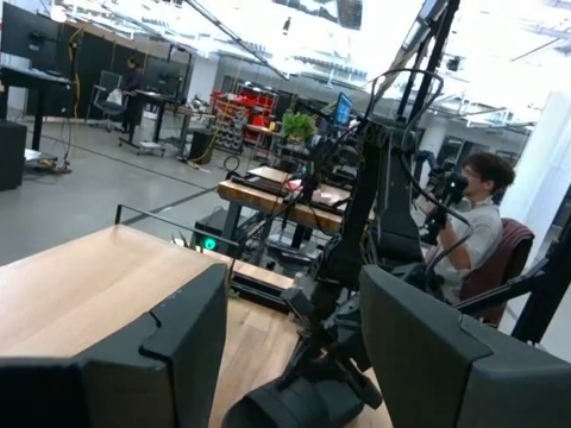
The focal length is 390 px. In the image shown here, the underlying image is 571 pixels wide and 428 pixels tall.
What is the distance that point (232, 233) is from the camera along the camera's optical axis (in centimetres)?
196.6

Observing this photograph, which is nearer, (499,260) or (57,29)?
(499,260)

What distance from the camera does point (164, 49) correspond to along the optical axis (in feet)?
17.264

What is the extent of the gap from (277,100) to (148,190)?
6.938 ft

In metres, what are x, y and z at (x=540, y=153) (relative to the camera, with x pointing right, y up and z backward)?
(2.614, 0.617, -4.079)

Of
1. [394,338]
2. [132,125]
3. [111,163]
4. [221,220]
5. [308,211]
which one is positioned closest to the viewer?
[394,338]

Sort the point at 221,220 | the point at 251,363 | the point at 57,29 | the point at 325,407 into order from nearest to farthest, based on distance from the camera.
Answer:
the point at 325,407 → the point at 251,363 → the point at 221,220 → the point at 57,29

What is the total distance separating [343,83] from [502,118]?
1.981m

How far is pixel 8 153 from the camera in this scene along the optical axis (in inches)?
120.30

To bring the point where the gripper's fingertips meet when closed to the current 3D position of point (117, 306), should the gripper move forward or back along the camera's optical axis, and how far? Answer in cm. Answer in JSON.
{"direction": "forward", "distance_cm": 28.2}

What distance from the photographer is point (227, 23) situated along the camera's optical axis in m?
5.091

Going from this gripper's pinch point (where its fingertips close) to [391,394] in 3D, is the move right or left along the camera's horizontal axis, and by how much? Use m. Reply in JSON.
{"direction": "right", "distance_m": 0.019}

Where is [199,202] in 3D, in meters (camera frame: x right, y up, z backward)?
(-0.941, 0.123, -4.150)

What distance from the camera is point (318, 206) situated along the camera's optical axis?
6.203 ft

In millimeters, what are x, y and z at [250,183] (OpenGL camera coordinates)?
(-185, 158, -2005)

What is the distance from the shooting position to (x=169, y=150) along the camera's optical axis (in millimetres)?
5578

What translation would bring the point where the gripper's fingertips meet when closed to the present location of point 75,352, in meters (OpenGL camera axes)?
(-0.182, -0.098, -0.205)

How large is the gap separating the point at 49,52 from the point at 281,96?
8.791 ft

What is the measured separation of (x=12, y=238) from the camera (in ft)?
7.866

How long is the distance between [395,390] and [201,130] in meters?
5.380

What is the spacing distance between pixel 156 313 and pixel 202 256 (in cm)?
53.0

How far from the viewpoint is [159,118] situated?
5.245m

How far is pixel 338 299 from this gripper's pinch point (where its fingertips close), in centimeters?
69.2

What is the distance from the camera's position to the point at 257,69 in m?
5.228

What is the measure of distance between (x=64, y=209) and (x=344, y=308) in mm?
3189

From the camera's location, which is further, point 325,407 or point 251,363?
point 251,363

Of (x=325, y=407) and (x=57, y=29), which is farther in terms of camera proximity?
(x=57, y=29)
